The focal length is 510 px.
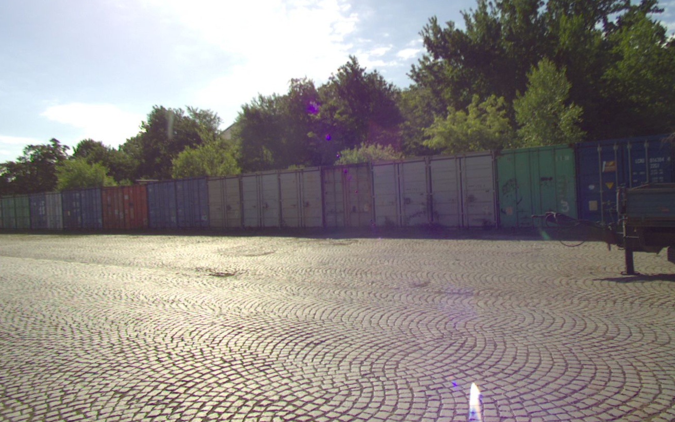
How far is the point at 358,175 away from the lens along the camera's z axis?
19593 millimetres

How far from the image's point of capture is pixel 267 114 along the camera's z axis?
51.8 m

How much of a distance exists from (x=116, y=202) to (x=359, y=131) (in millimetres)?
17955

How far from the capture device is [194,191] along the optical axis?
25.9 meters

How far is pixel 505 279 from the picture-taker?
28.4 ft

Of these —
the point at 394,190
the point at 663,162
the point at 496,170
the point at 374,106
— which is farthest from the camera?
the point at 374,106

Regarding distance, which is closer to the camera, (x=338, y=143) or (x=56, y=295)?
(x=56, y=295)

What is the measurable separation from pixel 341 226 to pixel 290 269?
8.79m

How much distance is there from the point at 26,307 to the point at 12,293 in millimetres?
2297

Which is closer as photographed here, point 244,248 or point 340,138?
point 244,248

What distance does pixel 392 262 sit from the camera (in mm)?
11406

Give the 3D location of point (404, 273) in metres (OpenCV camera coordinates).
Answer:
(1.30, 1.18, 9.87)

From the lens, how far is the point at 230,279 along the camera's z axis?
10.9m

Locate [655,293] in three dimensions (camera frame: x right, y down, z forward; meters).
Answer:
(4.17, 1.05, 6.55)

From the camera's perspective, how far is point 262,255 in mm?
15041

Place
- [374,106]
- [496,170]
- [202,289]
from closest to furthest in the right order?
1. [202,289]
2. [496,170]
3. [374,106]

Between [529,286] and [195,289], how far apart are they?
5.69 meters

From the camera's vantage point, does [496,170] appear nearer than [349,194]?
Yes

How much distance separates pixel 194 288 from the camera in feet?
32.2

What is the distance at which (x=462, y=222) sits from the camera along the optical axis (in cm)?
1712

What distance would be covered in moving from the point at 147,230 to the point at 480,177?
19.3m

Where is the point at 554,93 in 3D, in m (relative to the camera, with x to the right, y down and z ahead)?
(9.35, -4.93, 21.59)

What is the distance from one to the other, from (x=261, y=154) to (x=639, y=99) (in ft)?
114
